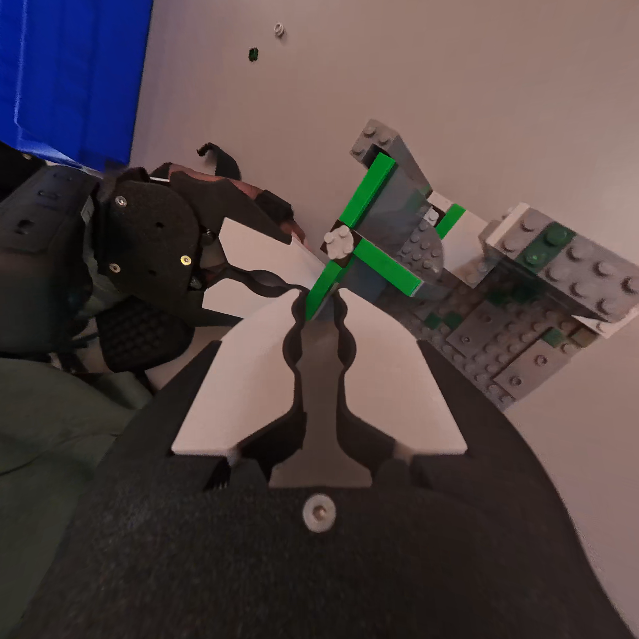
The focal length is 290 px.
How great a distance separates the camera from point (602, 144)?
0.454 feet

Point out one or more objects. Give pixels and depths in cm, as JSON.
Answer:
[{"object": "blue sheet", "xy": [60, 63], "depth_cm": 26.8}, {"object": "build", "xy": [495, 303], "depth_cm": 15.2}]

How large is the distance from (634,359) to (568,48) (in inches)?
6.28

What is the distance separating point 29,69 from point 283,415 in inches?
15.76

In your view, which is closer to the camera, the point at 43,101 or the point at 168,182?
the point at 168,182

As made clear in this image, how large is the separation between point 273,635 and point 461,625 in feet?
0.083

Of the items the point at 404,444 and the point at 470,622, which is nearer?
the point at 470,622

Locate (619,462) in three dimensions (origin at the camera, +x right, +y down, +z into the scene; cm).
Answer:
(14.6, 6.9, 14.1)

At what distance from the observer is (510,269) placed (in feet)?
0.404

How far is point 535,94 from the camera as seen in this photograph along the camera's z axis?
150 mm

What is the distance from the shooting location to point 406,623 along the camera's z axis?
4.0 centimetres

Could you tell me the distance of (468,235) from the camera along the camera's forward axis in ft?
0.518

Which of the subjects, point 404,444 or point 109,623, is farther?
point 404,444

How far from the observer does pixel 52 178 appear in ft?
0.440

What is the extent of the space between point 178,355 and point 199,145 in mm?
219

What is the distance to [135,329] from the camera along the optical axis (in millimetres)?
317

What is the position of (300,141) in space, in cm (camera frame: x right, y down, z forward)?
(-1.5, -14.3, 22.5)

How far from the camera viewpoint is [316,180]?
21.9cm
